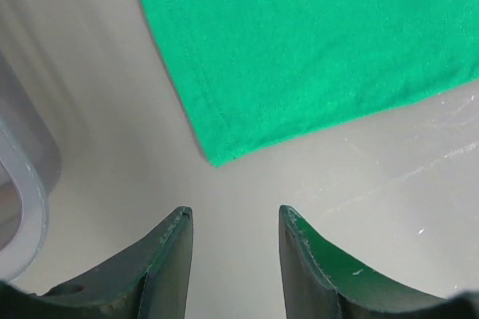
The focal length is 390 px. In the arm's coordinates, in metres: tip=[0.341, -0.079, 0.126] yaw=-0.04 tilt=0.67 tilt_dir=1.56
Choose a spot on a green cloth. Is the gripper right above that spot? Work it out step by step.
Green cloth: at (294, 29)
Where the gripper would land: (241, 161)
Offset right in the image ≈ 0.033 m
Offset up in the image ≈ 0.080 m
Image right, in the arm's axes = (cos(yaw), sin(yaw)) = (cos(-0.04), sin(-0.04)) = (0.999, -0.040)
Image up, in the arm's axes = (-sin(yaw), cos(yaw)) = (0.040, 0.999)
Move = offset right * image right + offset up * image up = 0.033 * (0.999, -0.040) + 0.080 * (0.040, 0.999) = (0.036, 0.079) m
New position = tip + move = (0.341, -0.079) + (0.036, 0.079) = (0.377, 0.000) m
Length of the move = sqrt(0.036^2 + 0.079^2) = 0.087 m
Lined up (within 0.02 m)? 0.087 >= 0.02, so no
